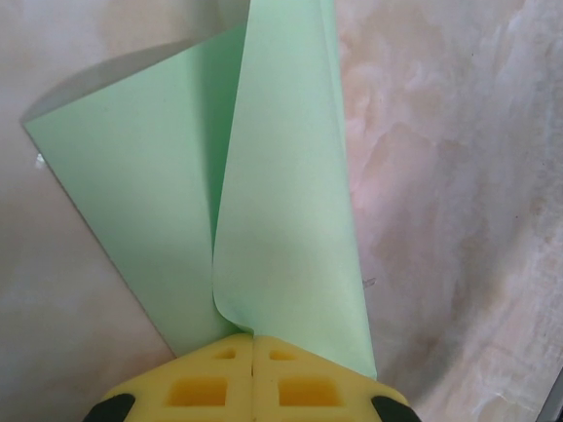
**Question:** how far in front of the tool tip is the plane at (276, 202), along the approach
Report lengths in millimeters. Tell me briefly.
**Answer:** 12 millimetres.

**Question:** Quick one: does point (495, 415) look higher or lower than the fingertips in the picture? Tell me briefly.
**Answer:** In the picture, point (495, 415) appears lower than the fingertips.

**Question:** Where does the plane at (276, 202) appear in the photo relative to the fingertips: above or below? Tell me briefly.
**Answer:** The plane at (276, 202) appears above the fingertips in the photo.

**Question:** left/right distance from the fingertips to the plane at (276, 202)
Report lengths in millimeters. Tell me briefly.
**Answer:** My estimate is 5 millimetres right.

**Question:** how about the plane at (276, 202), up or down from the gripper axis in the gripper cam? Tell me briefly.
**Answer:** Up, as the camera sees it.

